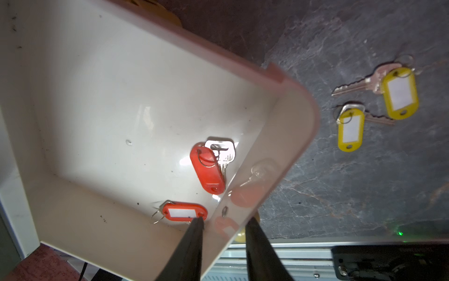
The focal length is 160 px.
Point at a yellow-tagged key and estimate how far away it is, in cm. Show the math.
Location: (398, 86)
Edge pixels: (394, 69), (407, 117)
Size in pixels = sqrt((407 - 394)^2 + (117 - 69)^2) = 50 px
Actual size ≈ 4.9 cm
Depth = focal length * actual size / size in pixels = 160 * 4.9 / 50 = 15.7 cm
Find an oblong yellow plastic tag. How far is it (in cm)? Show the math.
Location: (351, 120)
Edge pixels: (350, 151), (351, 108)
Size in pixels = sqrt((351 - 350)^2 + (151 - 108)^2) = 43 px
Actual size ≈ 4.8 cm
Depth = focal length * actual size / size in pixels = 160 * 4.8 / 43 = 17.9 cm
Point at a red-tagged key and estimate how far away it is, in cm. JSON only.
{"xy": [203, 159], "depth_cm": 13.0}
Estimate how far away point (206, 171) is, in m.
0.135
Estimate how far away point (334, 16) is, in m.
0.136
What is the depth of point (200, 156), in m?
0.129
